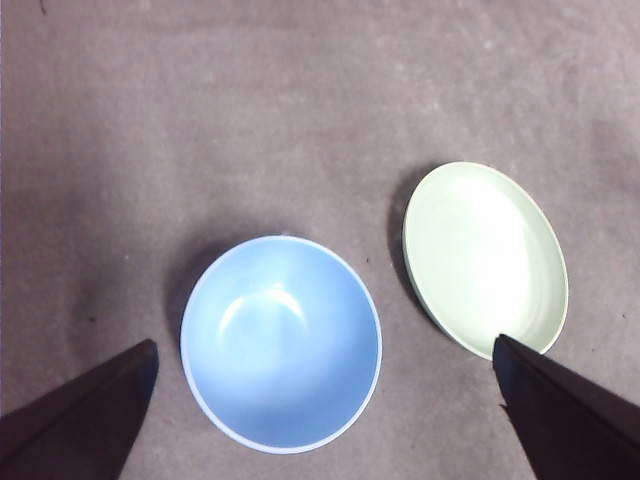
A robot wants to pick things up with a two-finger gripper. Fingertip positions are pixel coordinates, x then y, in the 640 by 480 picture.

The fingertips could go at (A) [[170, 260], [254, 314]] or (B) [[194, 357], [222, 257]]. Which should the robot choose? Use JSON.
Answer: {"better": "A", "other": "too_narrow"}

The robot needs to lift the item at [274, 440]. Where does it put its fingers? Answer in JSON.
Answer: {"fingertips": [[261, 337], [278, 462]]}

